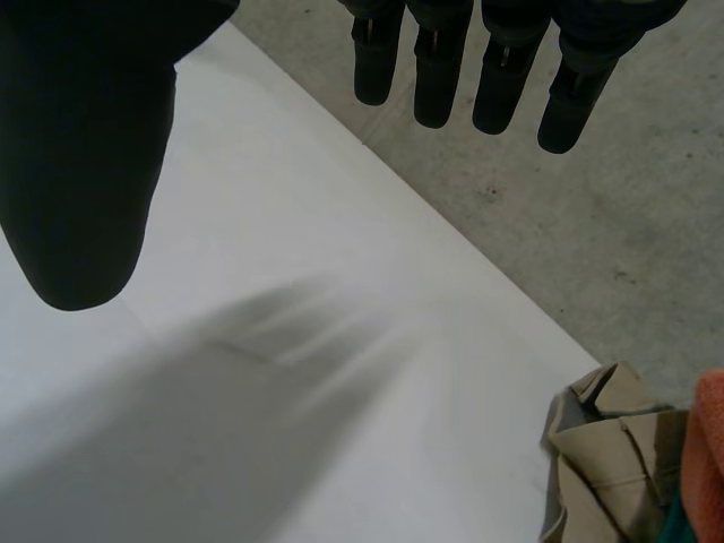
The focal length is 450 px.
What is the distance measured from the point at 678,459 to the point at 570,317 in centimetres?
35.1

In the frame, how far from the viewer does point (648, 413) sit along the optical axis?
32.7 centimetres

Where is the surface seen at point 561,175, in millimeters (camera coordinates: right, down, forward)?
(279, -126, 609)

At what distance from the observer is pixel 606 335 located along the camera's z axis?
2.041 feet

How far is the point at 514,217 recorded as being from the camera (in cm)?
64.7

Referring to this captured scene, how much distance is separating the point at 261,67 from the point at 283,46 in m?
0.092

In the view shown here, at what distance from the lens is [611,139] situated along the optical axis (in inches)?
22.66

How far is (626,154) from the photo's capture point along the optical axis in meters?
0.571

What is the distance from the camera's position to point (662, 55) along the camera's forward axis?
1.758 feet

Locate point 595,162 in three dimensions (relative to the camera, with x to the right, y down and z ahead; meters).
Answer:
(0.316, -0.140, 0.588)

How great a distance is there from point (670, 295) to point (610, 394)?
0.302 meters

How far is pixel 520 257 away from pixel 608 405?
1.072 ft

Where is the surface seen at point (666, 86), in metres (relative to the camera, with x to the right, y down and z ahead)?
(0.378, -0.222, 0.540)

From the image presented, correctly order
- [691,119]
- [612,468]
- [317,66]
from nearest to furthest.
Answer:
[612,468], [691,119], [317,66]

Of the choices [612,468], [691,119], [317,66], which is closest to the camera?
[612,468]

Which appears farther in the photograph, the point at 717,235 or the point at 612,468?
the point at 717,235

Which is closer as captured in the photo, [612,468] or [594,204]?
[612,468]

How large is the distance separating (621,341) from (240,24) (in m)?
0.805

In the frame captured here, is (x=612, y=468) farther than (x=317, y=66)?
No

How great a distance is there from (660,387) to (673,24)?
18.23 inches

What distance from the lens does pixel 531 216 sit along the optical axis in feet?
2.089

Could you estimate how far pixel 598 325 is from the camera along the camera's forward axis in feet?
2.049

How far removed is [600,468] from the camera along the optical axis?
30.1cm
